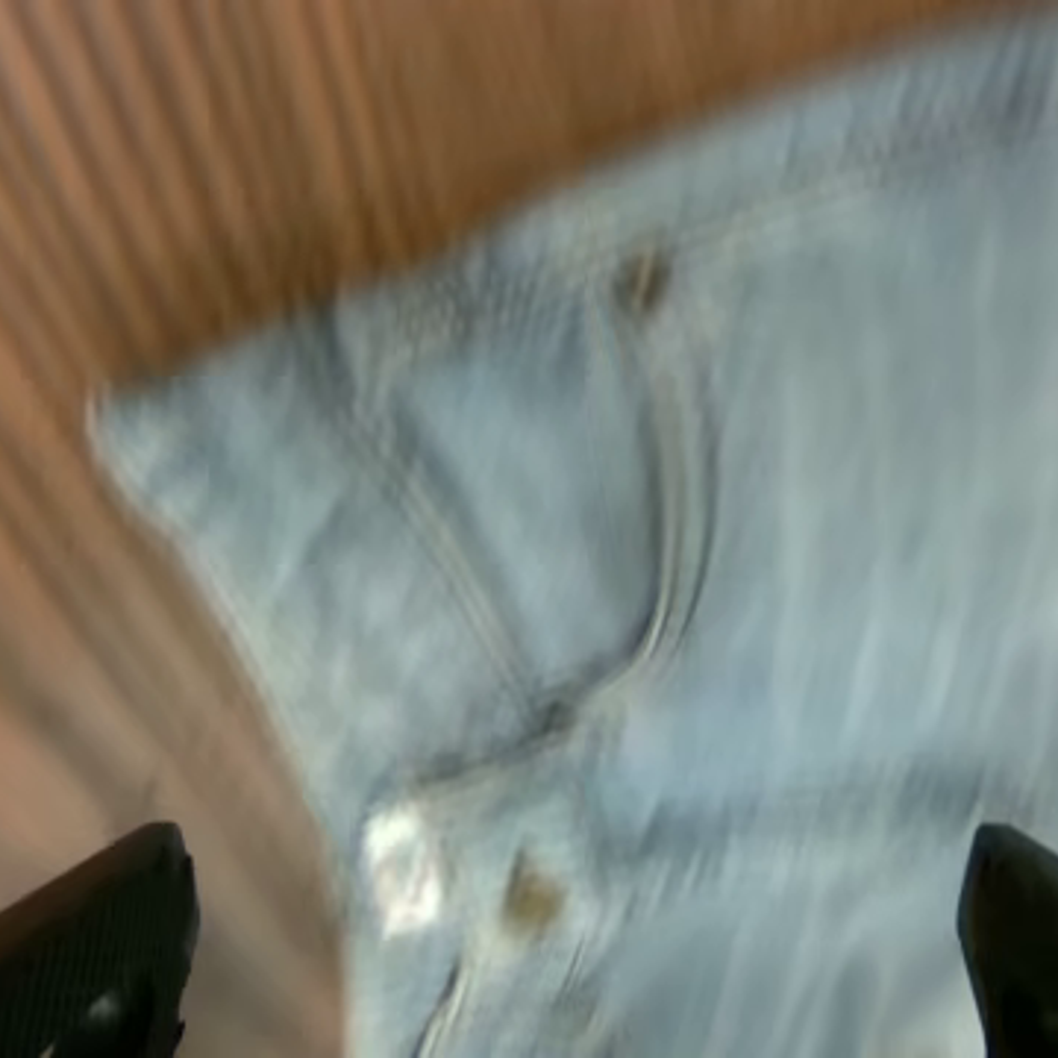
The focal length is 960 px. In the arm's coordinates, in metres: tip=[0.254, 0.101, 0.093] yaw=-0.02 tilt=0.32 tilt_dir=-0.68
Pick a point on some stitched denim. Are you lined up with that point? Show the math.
Stitched denim: pixel (900, 489)
Going straight down, the gripper lands at: (438, 372)
Error right in the picture ≈ 0.106 m
Error up in the picture ≈ -0.044 m
Picture right, in the arm's axes = (cos(yaw), sin(yaw)) = (cos(-0.02), sin(-0.02)) = (1.000, -0.020)
Picture up, in the arm's axes = (-sin(yaw), cos(yaw)) = (0.020, 1.000)
Move = error right · picture right + error up · picture up = 0.106 · (1.000, -0.020) + (-0.044) · (0.020, 1.000) = (0.105, -0.046) m
Goal = tip + move = (0.254, 0.101) + (0.105, -0.046) = (0.359, 0.055) m
Distance to move = √(0.105² + (-0.046)²) = 0.115 m
Lined up (within 0.02 m)? 0.115 ≥ 0.02, so no
